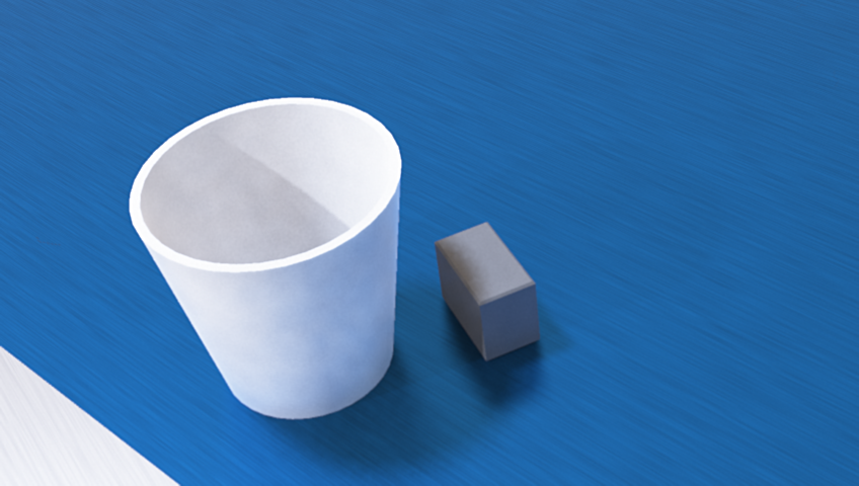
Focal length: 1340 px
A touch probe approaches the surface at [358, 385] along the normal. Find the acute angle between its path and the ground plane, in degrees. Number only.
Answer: 9
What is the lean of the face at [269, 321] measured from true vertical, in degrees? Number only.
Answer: 9
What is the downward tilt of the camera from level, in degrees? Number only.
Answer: 41
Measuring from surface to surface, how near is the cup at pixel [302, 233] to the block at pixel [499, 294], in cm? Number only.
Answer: 1.8
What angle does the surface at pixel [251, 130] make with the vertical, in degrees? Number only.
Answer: 9
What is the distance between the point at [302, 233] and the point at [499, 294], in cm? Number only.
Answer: 8.0
